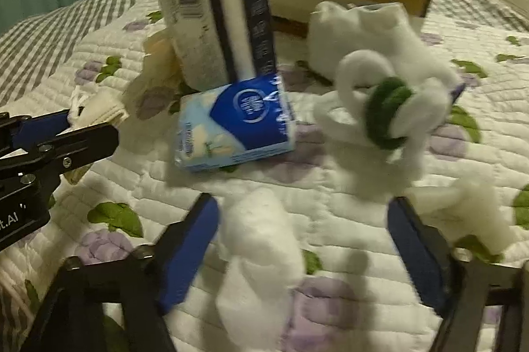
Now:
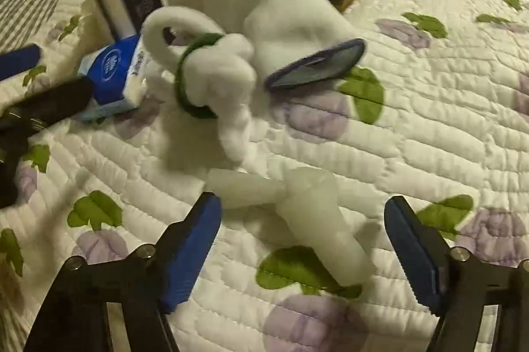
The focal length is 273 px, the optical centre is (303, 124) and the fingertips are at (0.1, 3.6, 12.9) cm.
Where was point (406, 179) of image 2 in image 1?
[506, 176]
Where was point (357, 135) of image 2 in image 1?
[475, 152]
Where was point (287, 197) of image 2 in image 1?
[465, 198]
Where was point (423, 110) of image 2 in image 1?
[500, 129]
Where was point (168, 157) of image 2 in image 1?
[355, 190]
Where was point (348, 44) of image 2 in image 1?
[460, 87]
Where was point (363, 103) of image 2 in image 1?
[468, 130]
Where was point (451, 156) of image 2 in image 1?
[521, 157]
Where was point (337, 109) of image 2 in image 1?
[456, 136]
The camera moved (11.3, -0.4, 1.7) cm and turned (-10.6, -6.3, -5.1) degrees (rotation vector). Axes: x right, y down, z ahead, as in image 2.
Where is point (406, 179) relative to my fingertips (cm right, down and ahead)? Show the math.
In image 1: (506, 176)
Lens distortion: too large to triangulate
Depth ≈ 13.0 cm
Right of the camera ≈ 5.3 cm
Down from the camera ≈ 2.8 cm
Offset = (right, down, depth) - fingertips = (5.3, 2.8, 13.0) - (0.1, 3.6, 12.9) = (5.2, -0.8, 0.1) cm
Would the fingertips close on that exact spot? no
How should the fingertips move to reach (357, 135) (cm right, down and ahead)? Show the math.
In image 1: (475, 152)
Lens distortion: too large to triangulate
Depth ≈ 14.0 cm
Right of the camera = (x - centre x) * depth / focal length = (357 - 303) * 14.0 / 273 = 2.8 cm
Down from the camera = (y - centre y) * depth / focal length = (135 - 124) * 14.0 / 273 = 0.6 cm
Offset = (right, down, depth) - fingertips = (2.8, 0.6, 14.0) - (0.1, 3.6, 12.9) = (2.7, -3.0, 1.1) cm
Would the fingertips close on that exact spot? no
